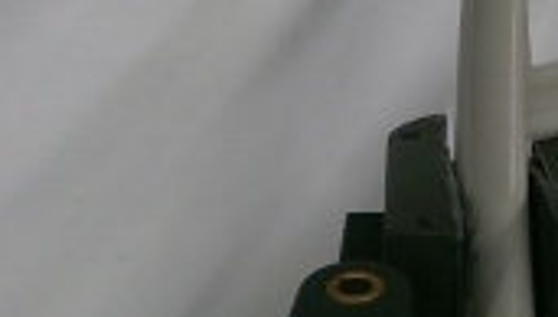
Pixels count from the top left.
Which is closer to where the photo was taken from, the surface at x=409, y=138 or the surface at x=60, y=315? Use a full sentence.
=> Comparing how far the surface at x=409, y=138 and the surface at x=60, y=315 are from the camera, the nearer is the surface at x=409, y=138.
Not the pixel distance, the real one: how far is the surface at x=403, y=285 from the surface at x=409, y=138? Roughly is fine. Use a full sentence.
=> The surface at x=403, y=285 and the surface at x=409, y=138 are 3 cm apart.
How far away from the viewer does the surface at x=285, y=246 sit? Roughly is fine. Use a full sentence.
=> Judging by eye, the surface at x=285, y=246 is 20 cm from the camera.
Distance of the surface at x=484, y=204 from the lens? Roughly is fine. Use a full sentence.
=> The camera sees the surface at x=484, y=204 at a depth of 8 cm.
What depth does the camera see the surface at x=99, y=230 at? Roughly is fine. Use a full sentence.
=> Along the camera's viewing axis, the surface at x=99, y=230 is 21 cm out.
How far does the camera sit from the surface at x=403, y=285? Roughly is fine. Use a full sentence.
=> In camera coordinates, the surface at x=403, y=285 has a depth of 7 cm.
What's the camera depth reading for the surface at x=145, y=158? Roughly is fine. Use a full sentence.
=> The scene depth at the surface at x=145, y=158 is 22 cm.
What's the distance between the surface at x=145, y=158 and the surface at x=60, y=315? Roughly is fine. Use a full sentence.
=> The surface at x=145, y=158 and the surface at x=60, y=315 sit about 5 cm from each other.
